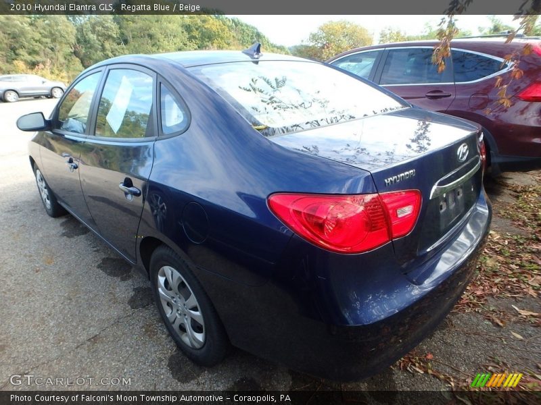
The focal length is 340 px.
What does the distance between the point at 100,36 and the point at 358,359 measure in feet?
161

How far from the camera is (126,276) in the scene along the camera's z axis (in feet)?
8.98

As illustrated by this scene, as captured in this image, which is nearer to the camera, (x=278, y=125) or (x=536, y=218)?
(x=278, y=125)

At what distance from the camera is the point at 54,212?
3756 mm

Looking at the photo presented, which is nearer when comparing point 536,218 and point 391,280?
point 391,280

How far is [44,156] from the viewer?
3.29 m

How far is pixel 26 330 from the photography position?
2.20 meters

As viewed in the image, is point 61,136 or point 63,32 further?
point 63,32

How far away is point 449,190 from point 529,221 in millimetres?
2425

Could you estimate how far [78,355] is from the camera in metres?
1.98

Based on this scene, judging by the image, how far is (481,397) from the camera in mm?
1646

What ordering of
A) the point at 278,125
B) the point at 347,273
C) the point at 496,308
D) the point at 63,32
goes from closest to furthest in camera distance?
the point at 347,273 < the point at 278,125 < the point at 496,308 < the point at 63,32

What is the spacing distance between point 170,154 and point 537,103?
11.1 feet

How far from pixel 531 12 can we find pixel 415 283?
1370 mm

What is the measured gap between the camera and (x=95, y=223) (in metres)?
2.63

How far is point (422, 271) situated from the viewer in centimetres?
140

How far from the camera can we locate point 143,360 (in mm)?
1945

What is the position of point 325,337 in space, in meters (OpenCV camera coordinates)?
(0.20, 0.50, 1.25)

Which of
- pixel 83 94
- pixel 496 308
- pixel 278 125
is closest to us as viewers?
pixel 278 125

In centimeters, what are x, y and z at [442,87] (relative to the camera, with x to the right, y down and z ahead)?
(194, -130, 379)

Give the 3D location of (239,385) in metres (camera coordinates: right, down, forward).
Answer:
(-0.17, 0.97, 1.77)

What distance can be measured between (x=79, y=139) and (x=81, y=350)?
5.02ft

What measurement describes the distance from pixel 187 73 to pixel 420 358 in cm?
203
